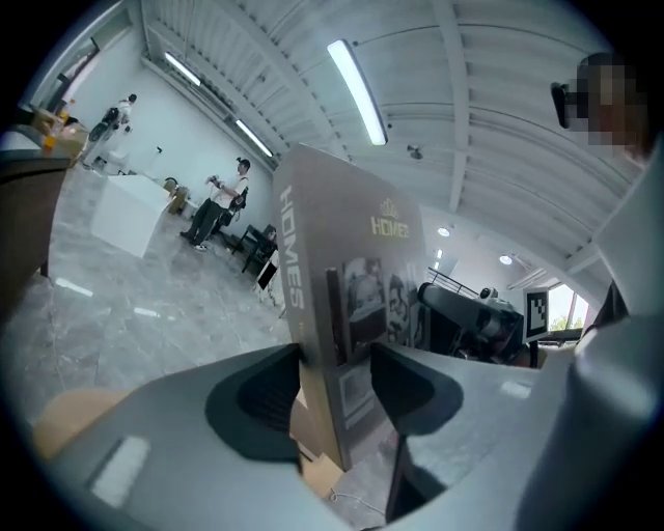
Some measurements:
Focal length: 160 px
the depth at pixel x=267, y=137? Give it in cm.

294

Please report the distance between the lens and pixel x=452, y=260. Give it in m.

6.40

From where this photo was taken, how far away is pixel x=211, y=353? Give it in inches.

36

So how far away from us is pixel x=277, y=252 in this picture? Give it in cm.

251

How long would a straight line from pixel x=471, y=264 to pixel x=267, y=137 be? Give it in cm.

905

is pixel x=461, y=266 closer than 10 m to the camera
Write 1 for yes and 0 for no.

1

